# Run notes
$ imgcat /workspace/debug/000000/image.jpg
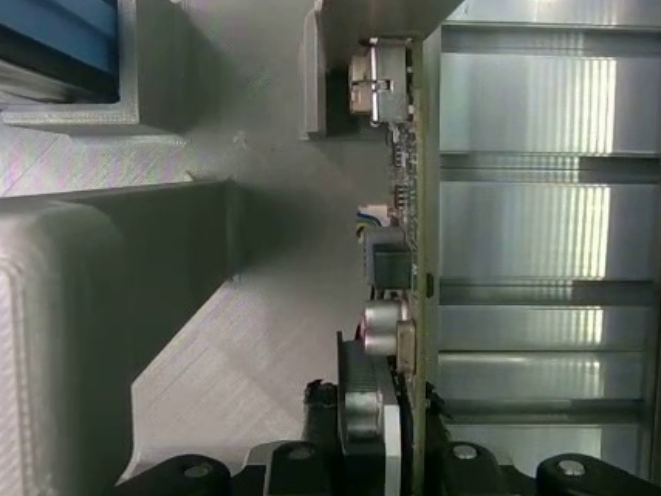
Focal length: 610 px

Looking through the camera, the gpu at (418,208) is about twelve centimetres away.
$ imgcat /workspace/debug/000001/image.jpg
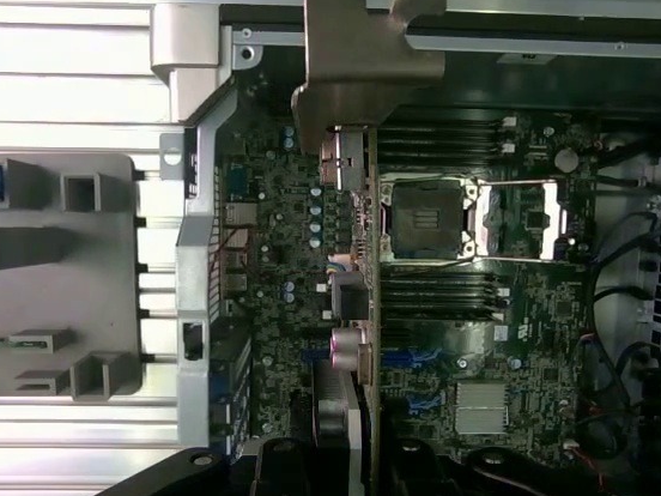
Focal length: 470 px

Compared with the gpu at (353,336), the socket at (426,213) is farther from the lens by twenty-five centimetres.
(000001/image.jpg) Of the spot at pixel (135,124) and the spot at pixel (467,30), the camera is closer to the spot at pixel (467,30).
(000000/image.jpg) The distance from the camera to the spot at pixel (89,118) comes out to fifteen centimetres.
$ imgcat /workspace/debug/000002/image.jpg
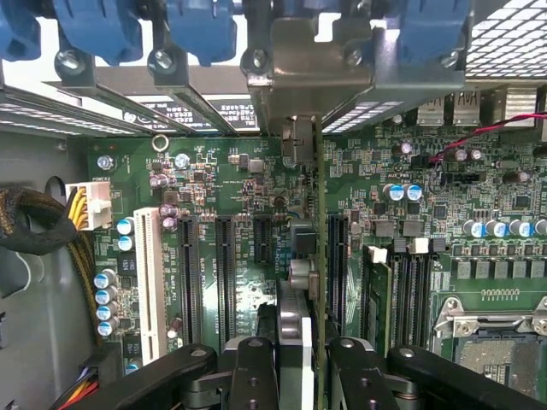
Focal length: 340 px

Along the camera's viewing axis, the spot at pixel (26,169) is fifteen centimetres out.
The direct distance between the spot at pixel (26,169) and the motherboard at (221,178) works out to nine centimetres.
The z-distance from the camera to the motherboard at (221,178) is eighteen centimetres.
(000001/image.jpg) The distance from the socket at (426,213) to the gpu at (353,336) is twenty-seven centimetres.
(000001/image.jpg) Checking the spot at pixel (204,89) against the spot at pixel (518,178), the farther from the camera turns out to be the spot at pixel (518,178).
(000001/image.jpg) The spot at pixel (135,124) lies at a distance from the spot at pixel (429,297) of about twenty-nine centimetres.
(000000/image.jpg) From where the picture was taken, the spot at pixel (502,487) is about ten centimetres away.
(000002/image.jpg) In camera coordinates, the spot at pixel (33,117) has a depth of eleven centimetres.
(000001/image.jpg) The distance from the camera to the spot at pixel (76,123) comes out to thirty-nine centimetres.
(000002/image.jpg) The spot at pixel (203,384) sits nine centimetres from the camera.
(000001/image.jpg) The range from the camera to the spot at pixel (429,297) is thirty-nine centimetres.
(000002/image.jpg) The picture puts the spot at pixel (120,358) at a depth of nineteen centimetres.
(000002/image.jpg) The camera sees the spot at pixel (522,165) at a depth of eighteen centimetres.
